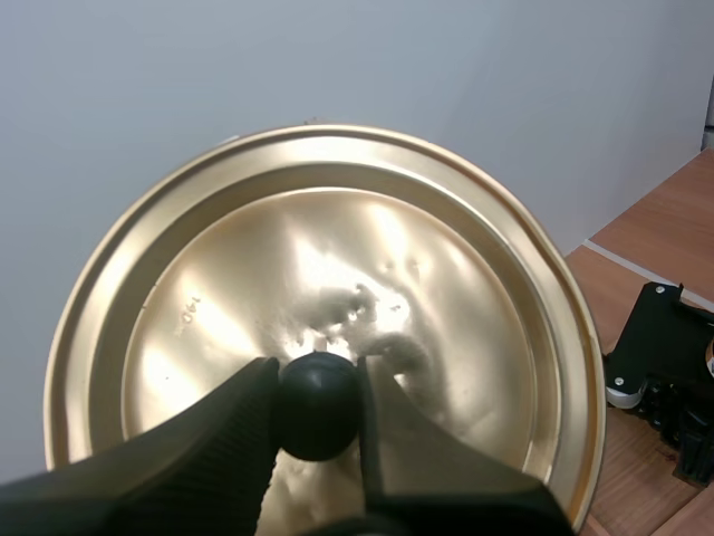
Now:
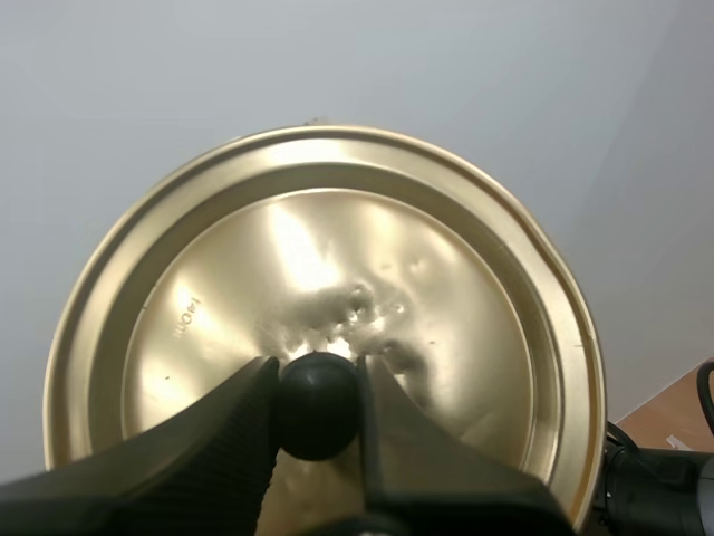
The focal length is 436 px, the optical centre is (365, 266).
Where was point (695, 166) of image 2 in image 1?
[593, 37]
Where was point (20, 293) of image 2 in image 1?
out of view
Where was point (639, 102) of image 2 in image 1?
out of view
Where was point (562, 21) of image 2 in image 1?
out of view
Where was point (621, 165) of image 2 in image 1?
[522, 21]
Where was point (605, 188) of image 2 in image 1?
[501, 48]
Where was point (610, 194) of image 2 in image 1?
[506, 58]
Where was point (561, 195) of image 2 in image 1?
[452, 50]
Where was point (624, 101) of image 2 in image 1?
out of view
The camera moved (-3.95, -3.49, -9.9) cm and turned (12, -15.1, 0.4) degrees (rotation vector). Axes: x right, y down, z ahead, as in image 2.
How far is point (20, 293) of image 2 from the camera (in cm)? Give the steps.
Same point in image 1: out of view, so can't triangulate
Estimated depth ≈ 38.4 cm
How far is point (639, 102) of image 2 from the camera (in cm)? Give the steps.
Same point in image 1: out of view, so can't triangulate
Estimated depth ≈ 48.0 cm
